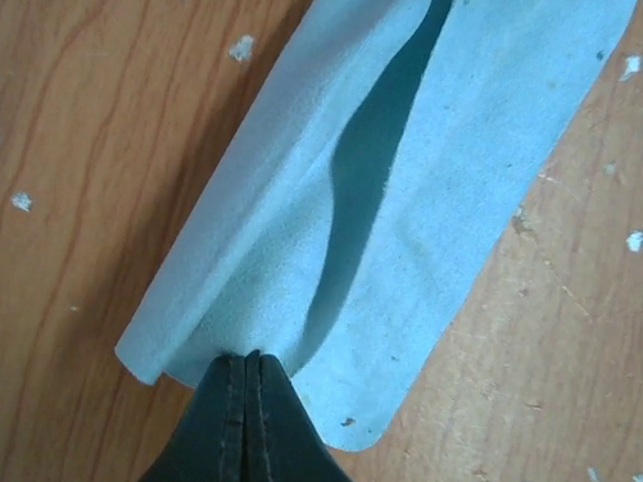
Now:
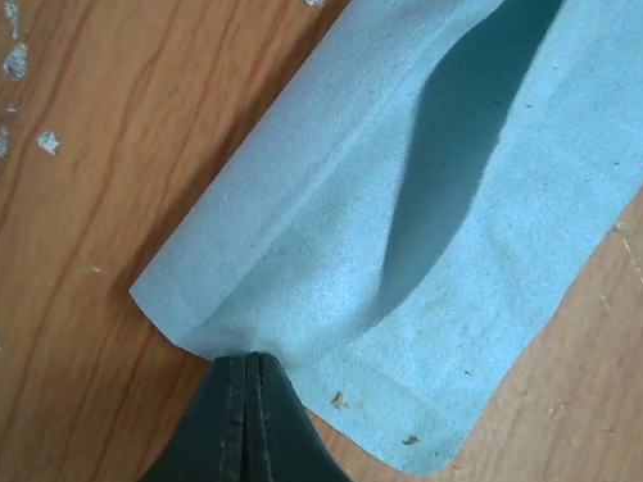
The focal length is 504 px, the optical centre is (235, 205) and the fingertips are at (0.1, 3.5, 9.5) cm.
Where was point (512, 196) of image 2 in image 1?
[421, 200]
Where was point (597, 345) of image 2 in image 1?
[519, 331]
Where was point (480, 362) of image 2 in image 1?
[404, 348]
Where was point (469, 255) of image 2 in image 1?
[387, 255]
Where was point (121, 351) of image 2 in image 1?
[102, 379]
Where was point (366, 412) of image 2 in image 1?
[311, 401]
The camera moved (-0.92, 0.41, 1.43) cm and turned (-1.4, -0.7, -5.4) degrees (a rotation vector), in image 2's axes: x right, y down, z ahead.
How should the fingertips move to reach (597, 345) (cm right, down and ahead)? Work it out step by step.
In image 1: (519, 331)
Lens distortion: small
Without the rotation = (519, 331) rotated by (1.4, 0.7, 5.4) degrees = (513, 345)
Parallax in x = 513 - 597 = -84 px
Pixels from centre = 513 - 235 = 278 px
Depth = (focal length * move right - pixels from centre * move ahead) / parallax = (504 * (-0.92) - 278 * 1.43) / (-84) = (-463.68 - 397.54) / (-84) = -861.22 / (-84) = 10.3 cm
Right of the camera = (x - centre x) * depth / focal length = (597 - 235) * 10.3 / 504 = 7.4 cm
Down from the camera = (y - centre y) * depth / focal length = (345 - 205) * 10.3 / 504 = 2.9 cm
From the fingertips = (right, down, depth) - fingertips = (7.4, 2.9, 10.3) - (0.1, 3.5, 9.5) = (7.3, -0.6, 0.8) cm
Would closing now pinch that exact spot? no
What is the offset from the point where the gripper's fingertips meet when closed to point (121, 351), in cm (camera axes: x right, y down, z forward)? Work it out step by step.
In image 1: (102, 379)
Lens distortion: small
Without the rotation = (102, 379) rotated by (1.4, 0.7, 5.4) degrees = (95, 352)
Parallax in x = 95 - 121 = -26 px
Pixels from centre = 95 - 235 = -140 px
Depth = (focal length * move right - pixels from centre * move ahead) / parallax = (504 * (-0.92) - (-140) * 1.43) / (-26) = (-463.68 - (-200.2)) / (-26) = -263.48 / (-26) = 10.1 cm
Right of the camera = (x - centre x) * depth / focal length = (121 - 235) * 10.1 / 504 = -2.3 cm
Down from the camera = (y - centre y) * depth / focal length = (351 - 205) * 10.1 / 504 = 2.9 cm
From the fingertips = (right, down, depth) - fingertips = (-2.3, 2.9, 10.1) - (0.1, 3.5, 9.5) = (-2.4, -0.6, 0.6) cm
Would closing now pinch that exact spot? maybe
